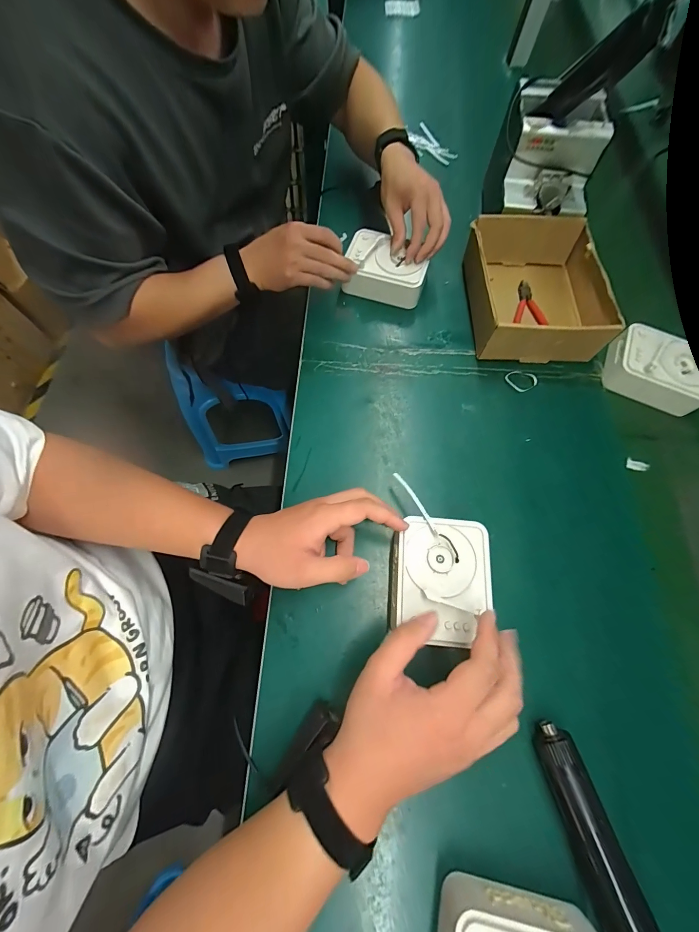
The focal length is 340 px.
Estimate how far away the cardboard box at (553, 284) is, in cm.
51.3
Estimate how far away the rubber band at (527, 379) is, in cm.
49.4
